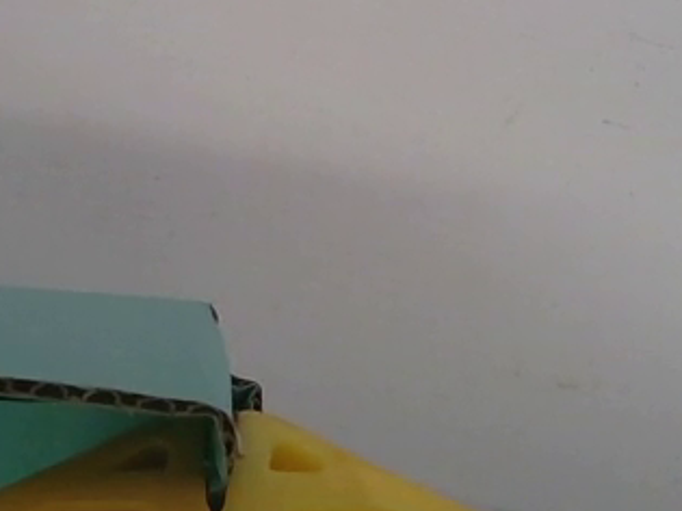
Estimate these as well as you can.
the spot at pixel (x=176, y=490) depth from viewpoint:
77 millimetres.
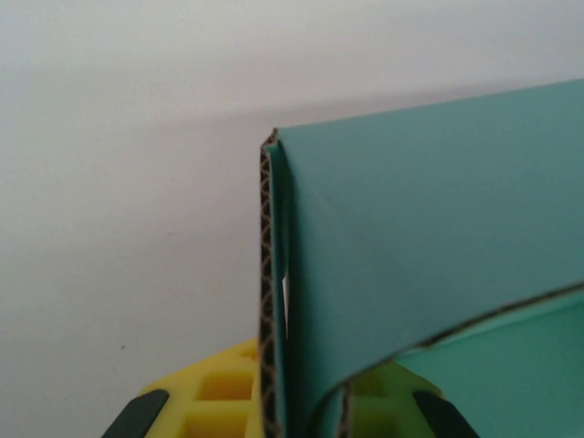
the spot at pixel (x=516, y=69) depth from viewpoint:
199 millimetres.
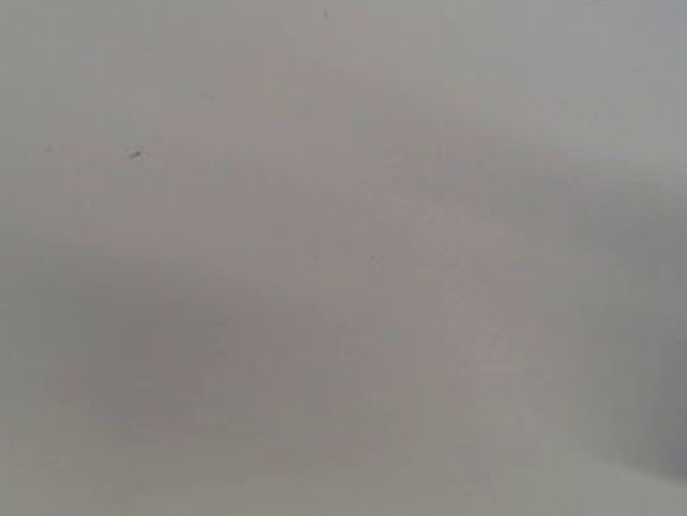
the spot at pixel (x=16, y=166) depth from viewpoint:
250 millimetres.
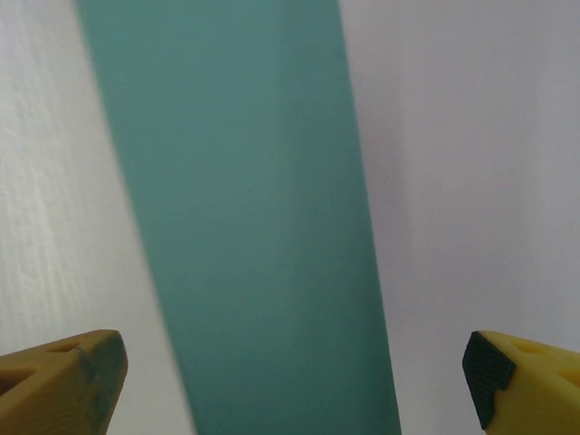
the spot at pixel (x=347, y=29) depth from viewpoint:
163 millimetres.
